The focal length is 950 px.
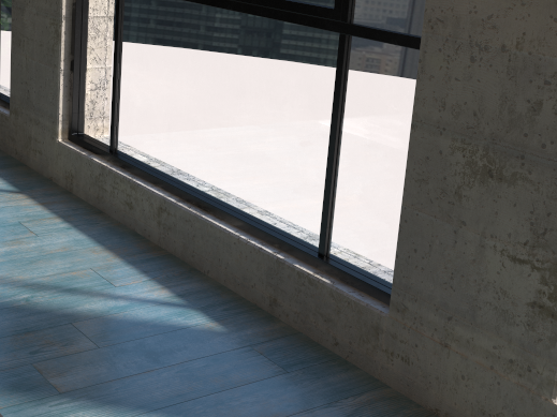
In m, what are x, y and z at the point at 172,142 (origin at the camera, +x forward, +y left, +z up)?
(3.10, 0.35, 0.22)

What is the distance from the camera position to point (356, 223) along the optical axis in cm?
246

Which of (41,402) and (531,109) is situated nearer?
(531,109)

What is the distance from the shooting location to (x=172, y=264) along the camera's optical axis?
2961mm

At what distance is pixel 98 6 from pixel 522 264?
199cm

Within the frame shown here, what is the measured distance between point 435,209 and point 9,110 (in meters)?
2.45

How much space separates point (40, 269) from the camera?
2818 millimetres

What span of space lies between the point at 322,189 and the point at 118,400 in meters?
0.79

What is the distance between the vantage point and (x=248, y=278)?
2736 millimetres

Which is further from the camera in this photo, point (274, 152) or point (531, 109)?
point (274, 152)

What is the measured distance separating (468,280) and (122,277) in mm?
1129

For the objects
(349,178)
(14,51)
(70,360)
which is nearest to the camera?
(70,360)

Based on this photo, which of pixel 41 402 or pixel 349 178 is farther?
pixel 349 178

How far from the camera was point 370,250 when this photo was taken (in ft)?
7.99

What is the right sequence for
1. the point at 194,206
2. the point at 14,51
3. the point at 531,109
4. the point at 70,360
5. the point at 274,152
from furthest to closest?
the point at 14,51, the point at 194,206, the point at 274,152, the point at 70,360, the point at 531,109

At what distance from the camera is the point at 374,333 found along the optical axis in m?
2.36

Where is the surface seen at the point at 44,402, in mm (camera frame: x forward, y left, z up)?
(2101, 515, -427)

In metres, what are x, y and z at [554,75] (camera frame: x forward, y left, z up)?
(1.87, -0.53, 0.26)

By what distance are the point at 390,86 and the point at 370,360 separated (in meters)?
0.67

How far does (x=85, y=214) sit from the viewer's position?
10.9 ft

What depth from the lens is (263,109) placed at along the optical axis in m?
2.70

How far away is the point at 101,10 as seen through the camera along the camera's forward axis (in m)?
3.37

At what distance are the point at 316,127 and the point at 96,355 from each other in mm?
818
